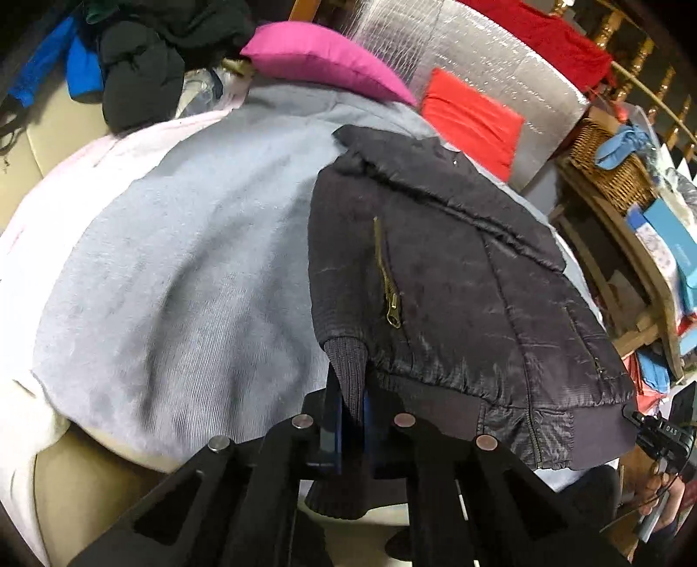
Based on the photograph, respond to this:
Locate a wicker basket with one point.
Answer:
[629, 182]

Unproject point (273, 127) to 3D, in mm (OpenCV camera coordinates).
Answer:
(-131, -294, 381)

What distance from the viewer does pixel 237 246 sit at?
216mm

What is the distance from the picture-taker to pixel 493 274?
0.297m

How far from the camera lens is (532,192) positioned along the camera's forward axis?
3.147 feet

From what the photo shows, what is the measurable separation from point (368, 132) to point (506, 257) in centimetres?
29.5

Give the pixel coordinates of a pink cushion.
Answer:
[323,61]

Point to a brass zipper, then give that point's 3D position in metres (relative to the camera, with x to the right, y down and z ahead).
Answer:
[390, 301], at (0.033, 0.003, 0.216)

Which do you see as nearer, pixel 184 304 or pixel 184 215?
pixel 184 304

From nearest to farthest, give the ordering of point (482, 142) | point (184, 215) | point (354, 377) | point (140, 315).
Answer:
point (354, 377) → point (140, 315) → point (184, 215) → point (482, 142)

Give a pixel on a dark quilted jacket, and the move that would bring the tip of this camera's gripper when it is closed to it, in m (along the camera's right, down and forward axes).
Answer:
(458,288), offset (0.110, -0.045, 0.125)

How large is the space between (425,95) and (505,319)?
86.7 centimetres

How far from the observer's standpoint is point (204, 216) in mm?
224

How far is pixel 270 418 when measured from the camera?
0.155 m

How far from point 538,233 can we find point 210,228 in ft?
1.775

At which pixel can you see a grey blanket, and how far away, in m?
[174, 244], 0.198 m

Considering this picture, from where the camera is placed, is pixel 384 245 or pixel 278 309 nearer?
pixel 278 309

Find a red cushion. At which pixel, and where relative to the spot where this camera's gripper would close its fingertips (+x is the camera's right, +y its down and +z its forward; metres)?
[471, 118], offset (0.416, -0.649, 0.563)

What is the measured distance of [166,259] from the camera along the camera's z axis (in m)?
0.188

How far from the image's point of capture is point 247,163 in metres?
0.290

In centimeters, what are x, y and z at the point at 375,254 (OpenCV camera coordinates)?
(2.3, -3.9, 23.8)

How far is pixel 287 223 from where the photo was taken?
0.817 ft

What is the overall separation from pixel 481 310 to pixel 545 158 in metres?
1.057
